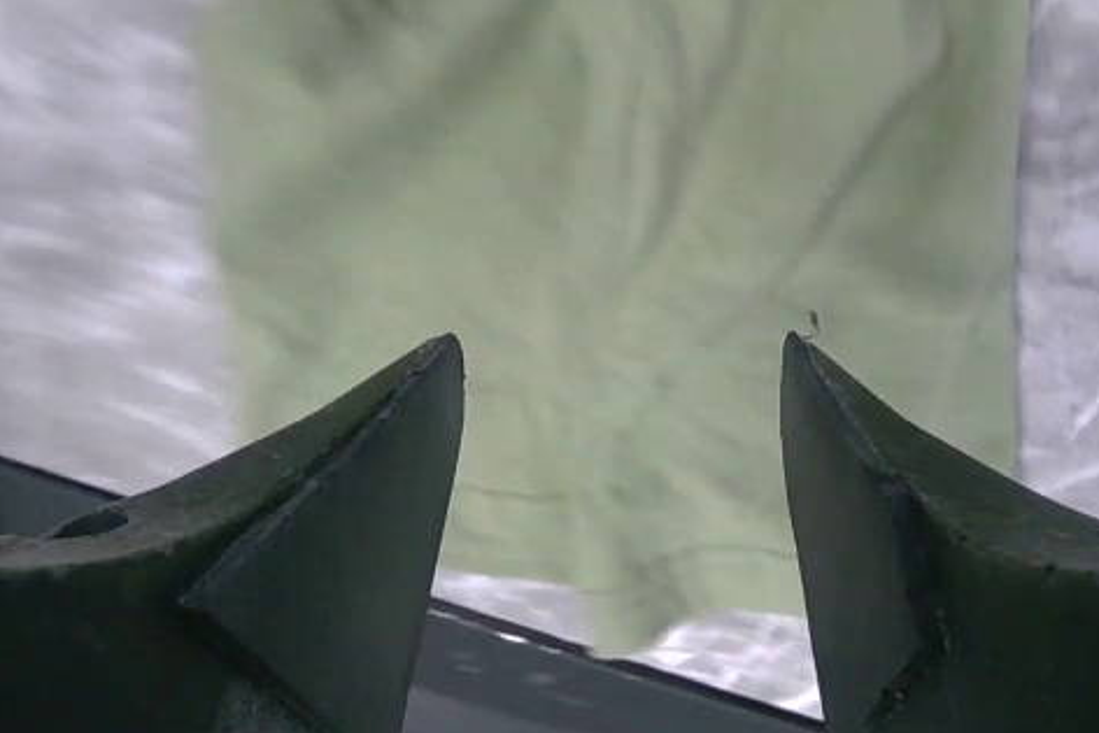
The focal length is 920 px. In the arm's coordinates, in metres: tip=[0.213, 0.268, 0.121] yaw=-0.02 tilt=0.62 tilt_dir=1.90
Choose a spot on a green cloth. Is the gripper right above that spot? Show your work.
Green cloth: at (613, 38)
Where the gripper would land: (726, 206)
Gap right in the image ≈ -0.031 m
Gap up in the image ≈ 0.044 m
Image right, in the arm's axes = (cos(yaw), sin(yaw)) = (cos(-0.02), sin(-0.02)) = (1.000, -0.020)
Image up, in the arm's axes = (-sin(yaw), cos(yaw)) = (0.020, 1.000)
Move = gap right * image right + gap up * image up = -0.031 * (1.000, -0.020) + 0.044 * (0.020, 1.000) = (-0.030, 0.045) m
Goal = tip + move = (0.213, 0.268) + (-0.030, 0.045) = (0.183, 0.313) m
Distance to move = sqrt((-0.030)^2 + 0.045^2) = 0.054 m
Lined up (within 0.02 m)? 0.054 >= 0.02, so no
